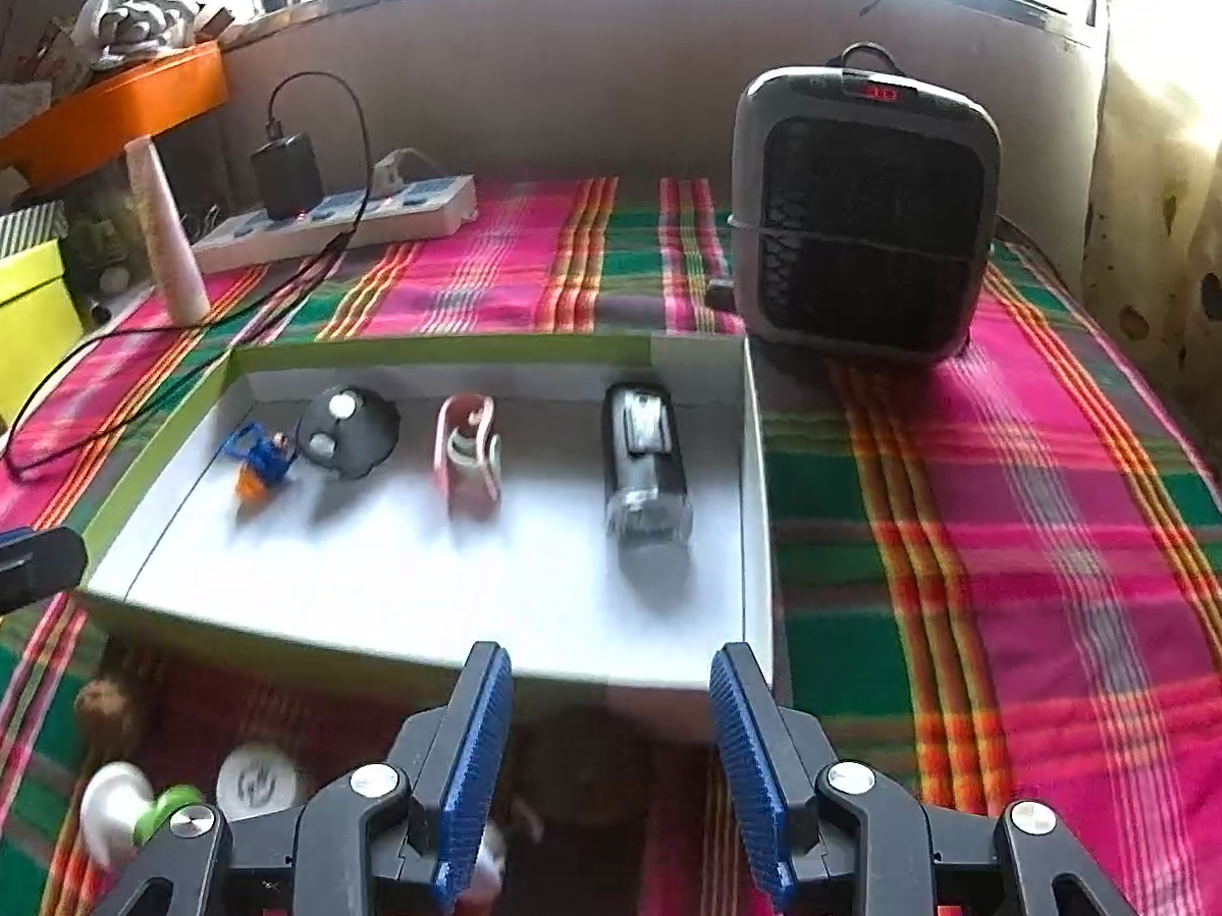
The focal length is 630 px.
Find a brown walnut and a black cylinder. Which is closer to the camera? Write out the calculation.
Brown walnut: at (106, 703), depth: about 14.3 cm
Black cylinder: at (646, 467), depth: about 20.4 cm
Comparison: 14.3 < 20.4
Closer: brown walnut
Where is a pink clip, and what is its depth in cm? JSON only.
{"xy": [468, 448], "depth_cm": 22.4}
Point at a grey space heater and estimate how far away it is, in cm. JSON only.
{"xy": [865, 217], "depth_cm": 22.2}
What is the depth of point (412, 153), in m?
0.46
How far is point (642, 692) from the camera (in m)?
0.14
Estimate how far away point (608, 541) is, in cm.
21.1
